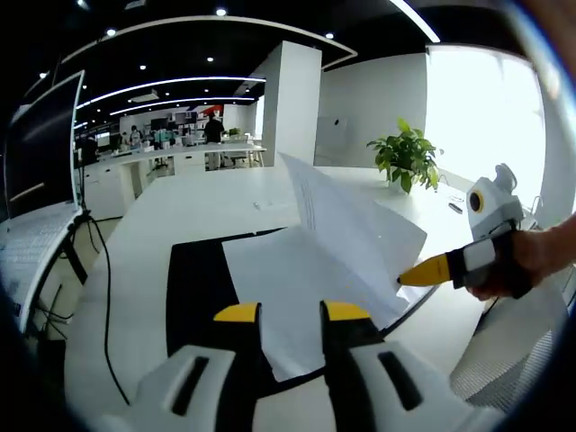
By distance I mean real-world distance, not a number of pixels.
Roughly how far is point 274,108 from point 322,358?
119.54 inches

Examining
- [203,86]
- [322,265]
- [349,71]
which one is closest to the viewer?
[322,265]

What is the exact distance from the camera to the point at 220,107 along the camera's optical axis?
18.155 ft

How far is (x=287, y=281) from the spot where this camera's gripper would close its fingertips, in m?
0.175

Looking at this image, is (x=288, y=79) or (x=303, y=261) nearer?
(x=303, y=261)

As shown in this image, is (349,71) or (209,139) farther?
(209,139)

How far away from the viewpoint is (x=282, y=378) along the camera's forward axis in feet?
0.472

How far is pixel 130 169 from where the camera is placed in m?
1.871

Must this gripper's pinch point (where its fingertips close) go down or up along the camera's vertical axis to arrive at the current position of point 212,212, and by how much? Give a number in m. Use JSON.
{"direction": "up", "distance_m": 0.068}

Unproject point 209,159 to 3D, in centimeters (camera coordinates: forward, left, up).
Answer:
(402.7, 189.8, 132.3)

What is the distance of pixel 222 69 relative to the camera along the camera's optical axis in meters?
3.685

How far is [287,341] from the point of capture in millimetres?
188

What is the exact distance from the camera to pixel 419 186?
110.9cm

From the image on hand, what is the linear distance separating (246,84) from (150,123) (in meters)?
3.482

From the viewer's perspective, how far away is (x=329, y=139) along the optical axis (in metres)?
3.372

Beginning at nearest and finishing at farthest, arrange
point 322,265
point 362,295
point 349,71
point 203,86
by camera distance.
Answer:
point 362,295 → point 322,265 → point 349,71 → point 203,86

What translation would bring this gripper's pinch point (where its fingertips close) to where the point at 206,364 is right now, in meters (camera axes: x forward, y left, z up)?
(-0.071, 0.032, 0.008)

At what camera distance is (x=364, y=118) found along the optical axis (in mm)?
2715

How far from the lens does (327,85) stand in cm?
335.5

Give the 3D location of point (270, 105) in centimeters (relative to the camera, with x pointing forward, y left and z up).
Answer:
(268.3, 31.9, 178.2)

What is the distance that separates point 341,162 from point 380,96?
4.720ft

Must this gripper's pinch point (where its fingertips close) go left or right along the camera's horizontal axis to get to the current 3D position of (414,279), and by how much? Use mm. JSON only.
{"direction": "right", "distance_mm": 106}

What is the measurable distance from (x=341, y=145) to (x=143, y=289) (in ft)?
11.395

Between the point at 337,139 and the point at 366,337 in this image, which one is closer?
the point at 366,337

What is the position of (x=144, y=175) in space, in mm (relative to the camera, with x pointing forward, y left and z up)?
(2496, 2503, 690)

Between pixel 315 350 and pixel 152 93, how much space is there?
22.646 ft

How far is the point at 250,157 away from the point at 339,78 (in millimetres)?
2470
